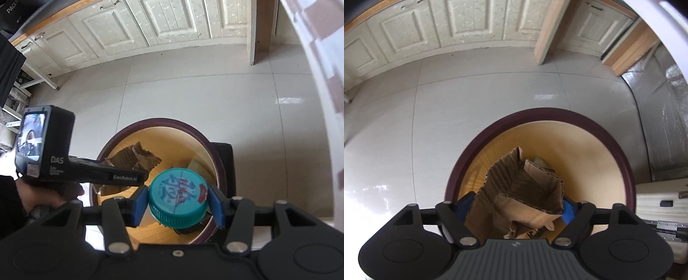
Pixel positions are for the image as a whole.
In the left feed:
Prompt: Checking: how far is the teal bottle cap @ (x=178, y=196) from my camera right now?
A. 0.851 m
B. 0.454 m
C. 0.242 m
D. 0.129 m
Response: D.

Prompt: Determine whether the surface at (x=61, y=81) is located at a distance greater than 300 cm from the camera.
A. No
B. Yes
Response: A.

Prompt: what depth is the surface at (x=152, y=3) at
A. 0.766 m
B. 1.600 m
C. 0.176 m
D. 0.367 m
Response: A.

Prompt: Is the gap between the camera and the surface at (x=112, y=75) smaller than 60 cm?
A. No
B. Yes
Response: A.

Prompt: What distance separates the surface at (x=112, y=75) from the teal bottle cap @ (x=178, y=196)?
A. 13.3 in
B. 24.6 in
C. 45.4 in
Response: C.

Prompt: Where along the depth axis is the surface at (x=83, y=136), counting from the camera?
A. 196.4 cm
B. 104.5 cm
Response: B.

